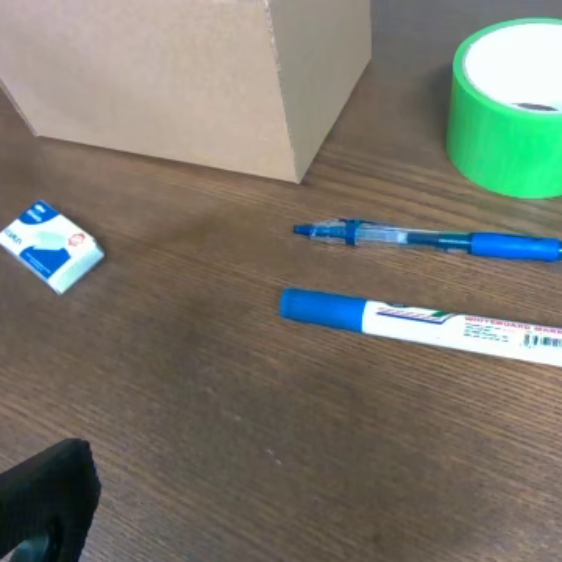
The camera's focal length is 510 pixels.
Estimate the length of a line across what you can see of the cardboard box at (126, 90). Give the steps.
Physical size ~ 21.1 cm
Endpoints: (5, 90), (350, 90)
Size in pixels = 350 - 5 = 345 px
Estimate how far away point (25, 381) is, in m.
0.230
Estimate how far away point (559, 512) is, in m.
0.180
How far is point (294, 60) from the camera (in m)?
0.247
